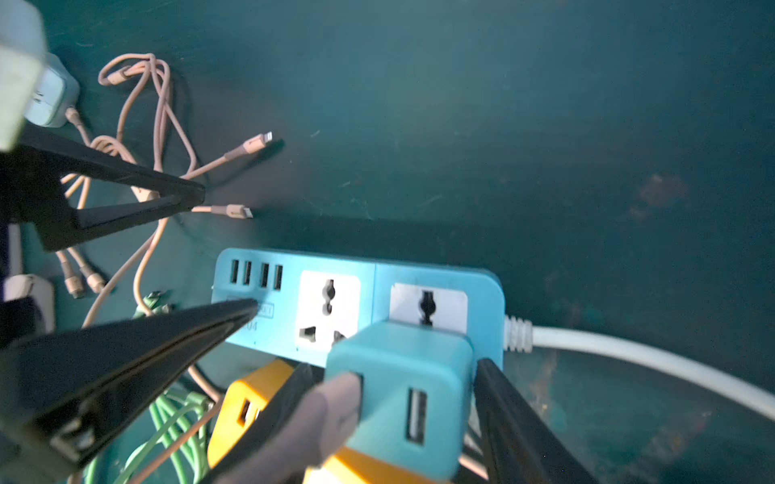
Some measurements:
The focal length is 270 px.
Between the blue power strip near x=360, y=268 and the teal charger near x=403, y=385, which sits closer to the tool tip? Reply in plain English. Closest is the teal charger.
